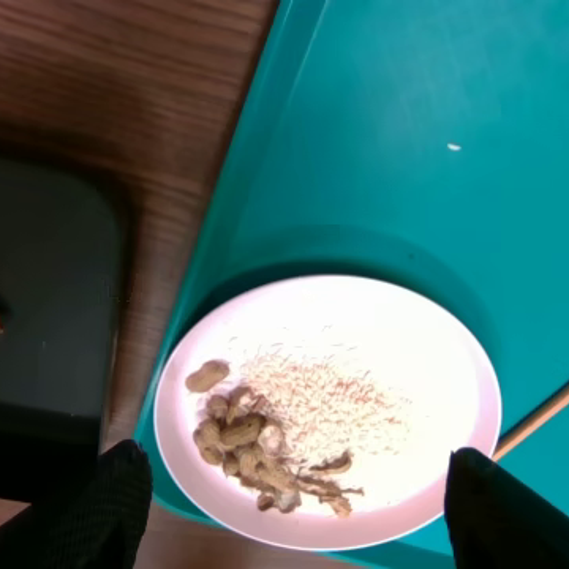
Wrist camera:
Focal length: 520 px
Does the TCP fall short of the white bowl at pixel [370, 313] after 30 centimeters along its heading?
No.
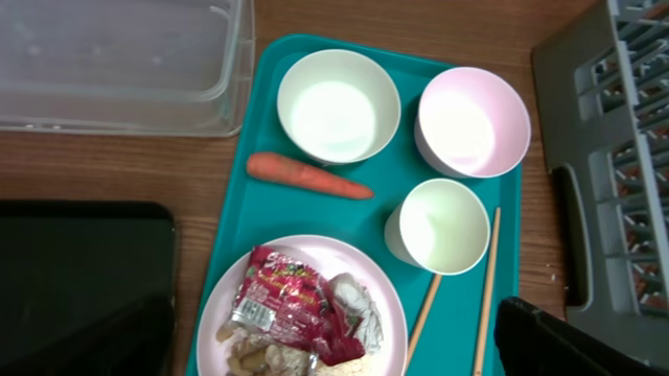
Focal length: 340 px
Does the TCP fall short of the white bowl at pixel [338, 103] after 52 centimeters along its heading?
No.
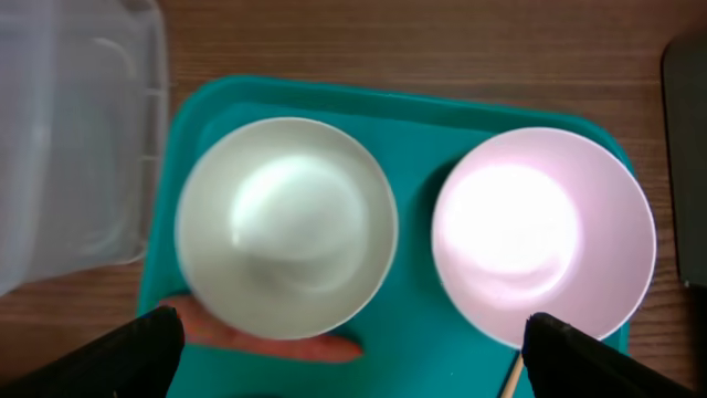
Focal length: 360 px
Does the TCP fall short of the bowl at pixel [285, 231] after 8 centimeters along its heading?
Yes.
